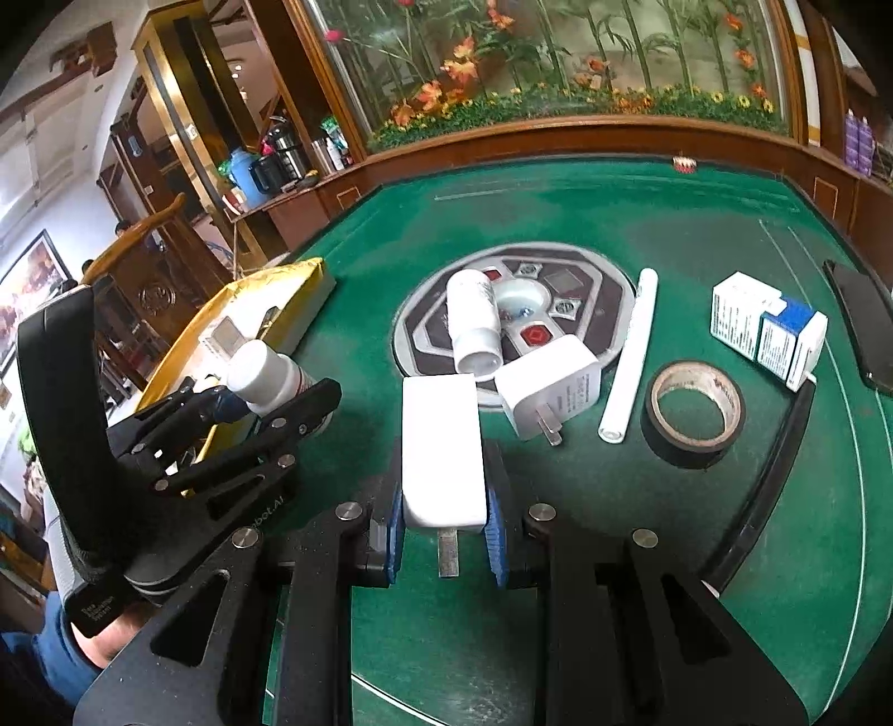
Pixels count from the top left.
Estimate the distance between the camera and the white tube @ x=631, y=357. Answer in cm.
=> 17.3 centimeters.
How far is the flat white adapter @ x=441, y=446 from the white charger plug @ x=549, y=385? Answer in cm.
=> 6.9 centimeters.
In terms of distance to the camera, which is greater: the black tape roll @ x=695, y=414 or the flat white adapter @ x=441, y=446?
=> The black tape roll.
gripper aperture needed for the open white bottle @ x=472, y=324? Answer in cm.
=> 3.3 centimeters.
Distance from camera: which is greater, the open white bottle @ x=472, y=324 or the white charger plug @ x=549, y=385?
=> The open white bottle.
